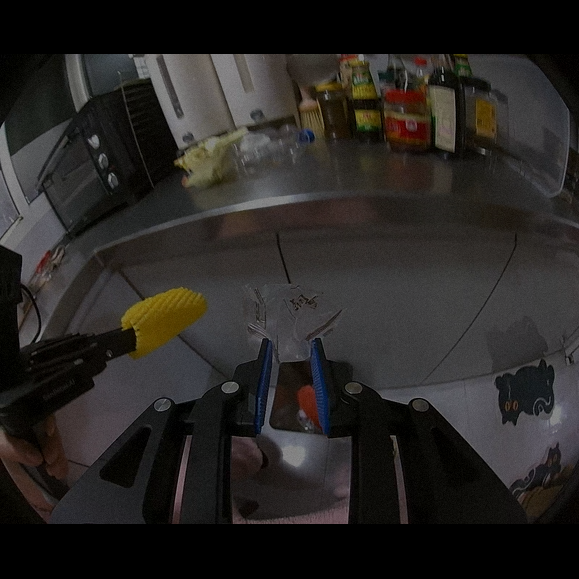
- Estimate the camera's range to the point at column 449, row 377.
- Approx. 62.6 centimetres
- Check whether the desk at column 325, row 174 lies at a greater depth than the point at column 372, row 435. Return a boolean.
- True
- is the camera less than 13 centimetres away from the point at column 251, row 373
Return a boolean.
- True
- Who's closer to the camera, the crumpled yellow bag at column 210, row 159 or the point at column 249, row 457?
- The crumpled yellow bag at column 210, row 159
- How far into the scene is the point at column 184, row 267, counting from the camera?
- Approx. 35.1 centimetres
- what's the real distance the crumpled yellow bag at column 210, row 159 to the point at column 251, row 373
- Approx. 30.8 centimetres
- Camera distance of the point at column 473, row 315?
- Approx. 34.1 centimetres
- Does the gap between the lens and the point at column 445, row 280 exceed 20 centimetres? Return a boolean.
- True
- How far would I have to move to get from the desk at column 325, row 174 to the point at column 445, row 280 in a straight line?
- Approx. 24.3 centimetres
